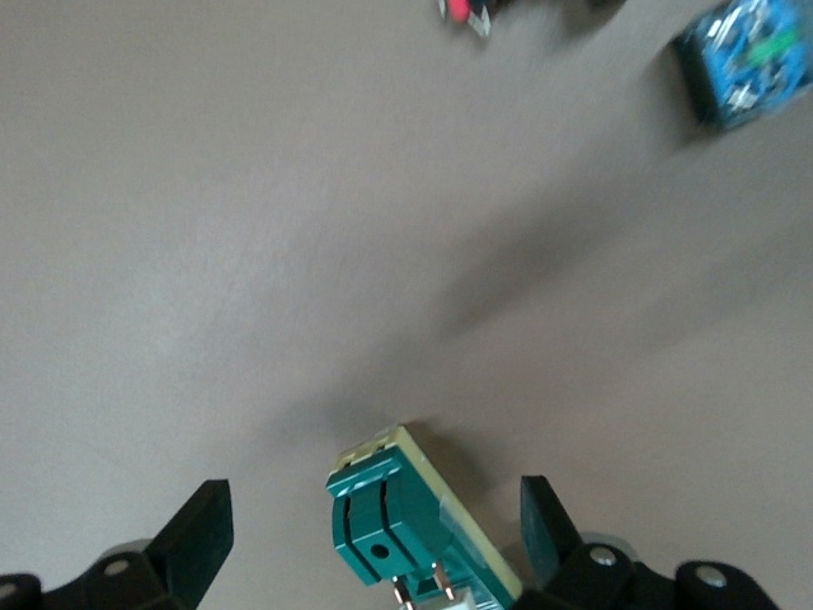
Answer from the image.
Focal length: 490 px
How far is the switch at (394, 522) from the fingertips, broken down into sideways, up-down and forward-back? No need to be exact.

I can touch the switch at (394, 522) with my fingertips by moving 0 centimeters right, 4 centimeters down and 5 centimeters forward.

